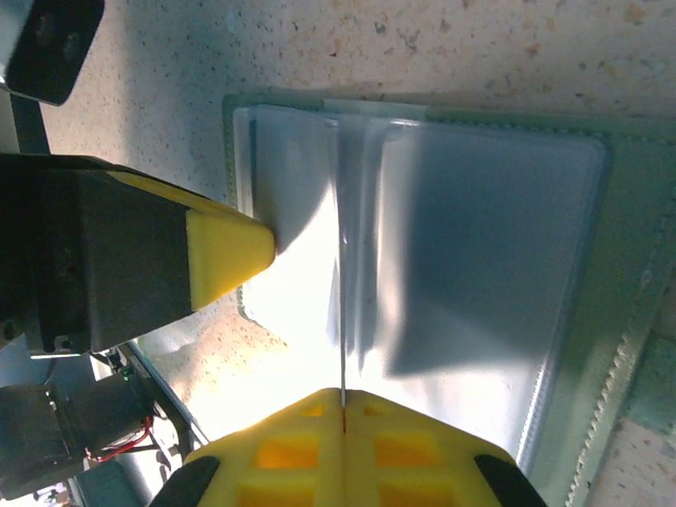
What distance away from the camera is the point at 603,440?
9.7cm

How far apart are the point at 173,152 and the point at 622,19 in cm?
22.0

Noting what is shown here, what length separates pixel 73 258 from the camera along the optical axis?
13.1 cm

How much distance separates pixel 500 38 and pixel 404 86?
0.094 ft

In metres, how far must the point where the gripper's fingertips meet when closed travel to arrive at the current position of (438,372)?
0.046

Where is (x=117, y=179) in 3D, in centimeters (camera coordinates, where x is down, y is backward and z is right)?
(-2.7, -14.0, -7.6)

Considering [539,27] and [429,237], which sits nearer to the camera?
[539,27]

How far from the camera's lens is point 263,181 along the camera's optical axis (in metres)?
0.176

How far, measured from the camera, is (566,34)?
83 millimetres

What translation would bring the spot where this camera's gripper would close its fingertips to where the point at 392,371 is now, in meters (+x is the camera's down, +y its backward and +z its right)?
(0.005, -0.051, 0.017)

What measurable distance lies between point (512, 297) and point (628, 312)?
0.025 m

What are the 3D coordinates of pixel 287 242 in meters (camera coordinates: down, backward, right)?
(-0.006, -0.173, -0.022)

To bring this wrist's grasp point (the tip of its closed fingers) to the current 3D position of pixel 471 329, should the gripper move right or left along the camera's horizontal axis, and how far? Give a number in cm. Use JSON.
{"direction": "right", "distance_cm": 3.6}

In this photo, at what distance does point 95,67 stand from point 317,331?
27.8 cm

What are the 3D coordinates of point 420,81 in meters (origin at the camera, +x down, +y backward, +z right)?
(-0.047, -0.110, 0.022)

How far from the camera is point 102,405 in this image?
383 mm

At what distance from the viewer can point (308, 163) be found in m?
0.150

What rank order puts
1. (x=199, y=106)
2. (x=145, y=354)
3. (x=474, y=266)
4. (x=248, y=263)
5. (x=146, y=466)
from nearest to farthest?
(x=474, y=266) → (x=248, y=263) → (x=199, y=106) → (x=145, y=354) → (x=146, y=466)

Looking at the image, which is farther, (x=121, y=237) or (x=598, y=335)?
(x=121, y=237)

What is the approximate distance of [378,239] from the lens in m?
0.134

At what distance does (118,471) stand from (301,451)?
642 millimetres

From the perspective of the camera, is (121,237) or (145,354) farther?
(145,354)

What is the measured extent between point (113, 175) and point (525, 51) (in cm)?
13.2

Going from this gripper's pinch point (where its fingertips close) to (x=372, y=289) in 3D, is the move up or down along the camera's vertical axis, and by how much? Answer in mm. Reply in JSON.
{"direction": "up", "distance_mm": 24}

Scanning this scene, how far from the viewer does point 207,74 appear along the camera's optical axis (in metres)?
0.189

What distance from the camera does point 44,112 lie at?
483 mm

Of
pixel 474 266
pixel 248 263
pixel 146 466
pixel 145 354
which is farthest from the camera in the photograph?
pixel 146 466
